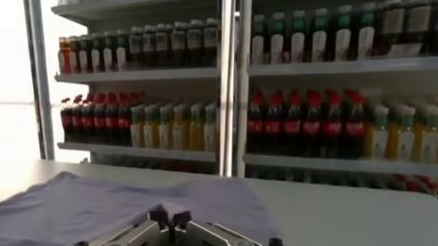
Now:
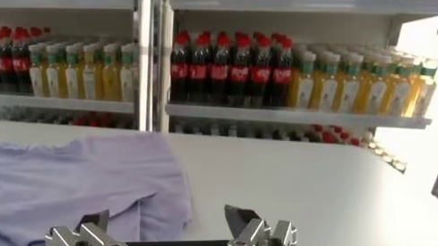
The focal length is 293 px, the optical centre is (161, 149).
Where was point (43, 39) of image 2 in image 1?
[140, 102]
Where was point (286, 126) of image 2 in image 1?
[364, 175]
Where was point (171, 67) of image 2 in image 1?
[247, 123]
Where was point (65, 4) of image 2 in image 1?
[161, 76]
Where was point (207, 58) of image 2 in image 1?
[281, 114]
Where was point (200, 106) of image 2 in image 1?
[275, 156]
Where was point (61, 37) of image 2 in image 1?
[154, 99]
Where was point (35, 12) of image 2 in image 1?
[133, 80]
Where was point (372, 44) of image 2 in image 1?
out of view
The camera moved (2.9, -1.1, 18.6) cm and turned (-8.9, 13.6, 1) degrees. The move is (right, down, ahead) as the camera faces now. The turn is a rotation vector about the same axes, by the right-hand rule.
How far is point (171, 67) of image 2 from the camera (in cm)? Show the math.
Match in image 1: (247, 123)
Lens distortion: small
With the camera's turn undone = (247, 123) rotated by (8.9, -13.6, -1) degrees = (175, 77)
Disparity in y = 77 - 67 = 10 px
Pixels from centre = 77 - 149 = -72 px
Depth = (focal length × move down - pixels from centre × move ahead) / disparity = (293 × (-1.1) - (-72) × 18.6) / 10 = (-322.3 - (-1339.2)) / 10 = 1016.9 / 10 = 101.7 cm
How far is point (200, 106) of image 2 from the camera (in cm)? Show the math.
Match in image 1: (275, 156)
Lens distortion: small
With the camera's turn undone = (275, 156) rotated by (8.9, -13.6, -1) degrees = (201, 110)
Disparity in y = 110 - 106 = 4 px, too small to triangulate
Depth by eye ≈ 103.8 cm
